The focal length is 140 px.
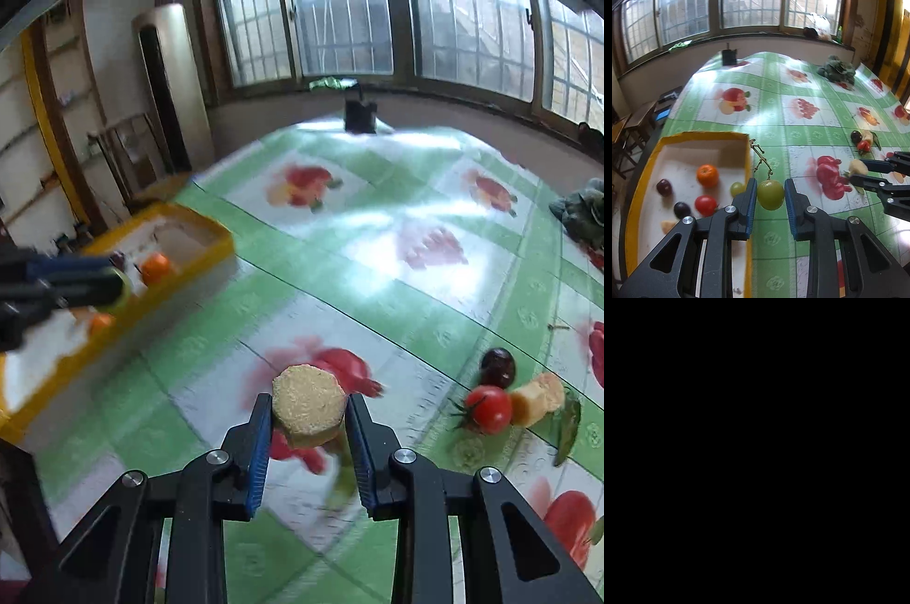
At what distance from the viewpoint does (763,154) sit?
10.03 inches

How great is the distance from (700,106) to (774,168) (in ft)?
0.752

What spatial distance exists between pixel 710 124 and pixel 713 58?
13.78 inches

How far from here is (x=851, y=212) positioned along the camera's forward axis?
0.177 metres

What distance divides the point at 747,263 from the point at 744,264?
42 mm

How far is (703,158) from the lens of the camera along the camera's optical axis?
0.803 feet

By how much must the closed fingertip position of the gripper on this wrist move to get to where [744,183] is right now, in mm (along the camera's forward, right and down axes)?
(73, -32, 15)

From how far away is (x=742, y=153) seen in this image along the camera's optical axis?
25.1 cm

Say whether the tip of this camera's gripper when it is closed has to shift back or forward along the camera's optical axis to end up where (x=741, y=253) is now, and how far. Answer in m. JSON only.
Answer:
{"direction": "forward", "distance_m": 0.020}

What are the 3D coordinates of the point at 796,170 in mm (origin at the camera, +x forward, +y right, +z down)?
(233, 60, 37)

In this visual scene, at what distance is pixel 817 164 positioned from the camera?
23.9 centimetres

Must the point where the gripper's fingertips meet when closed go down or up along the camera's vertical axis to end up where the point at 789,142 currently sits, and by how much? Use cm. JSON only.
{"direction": "up", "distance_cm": 4.9}

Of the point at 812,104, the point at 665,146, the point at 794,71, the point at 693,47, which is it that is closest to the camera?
the point at 665,146

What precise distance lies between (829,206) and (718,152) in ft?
0.697

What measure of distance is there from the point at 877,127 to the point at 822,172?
26.8 cm

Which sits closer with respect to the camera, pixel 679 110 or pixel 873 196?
pixel 873 196

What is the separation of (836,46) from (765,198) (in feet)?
5.104

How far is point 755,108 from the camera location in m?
0.342

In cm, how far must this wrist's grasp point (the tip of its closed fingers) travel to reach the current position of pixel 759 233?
9.1

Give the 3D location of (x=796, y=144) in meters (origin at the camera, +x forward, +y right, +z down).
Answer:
(0.270, 0.069, -0.009)

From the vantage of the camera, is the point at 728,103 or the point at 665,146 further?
the point at 728,103

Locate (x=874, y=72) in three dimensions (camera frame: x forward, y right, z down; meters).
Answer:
(1.003, 1.224, -0.851)

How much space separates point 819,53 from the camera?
1.055 metres

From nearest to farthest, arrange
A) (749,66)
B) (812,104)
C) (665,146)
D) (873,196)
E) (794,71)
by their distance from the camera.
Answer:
(873,196), (665,146), (812,104), (749,66), (794,71)

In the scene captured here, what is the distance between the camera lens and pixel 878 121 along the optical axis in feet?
1.079

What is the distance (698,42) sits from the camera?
92.1cm

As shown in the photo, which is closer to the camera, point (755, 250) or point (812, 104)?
point (755, 250)
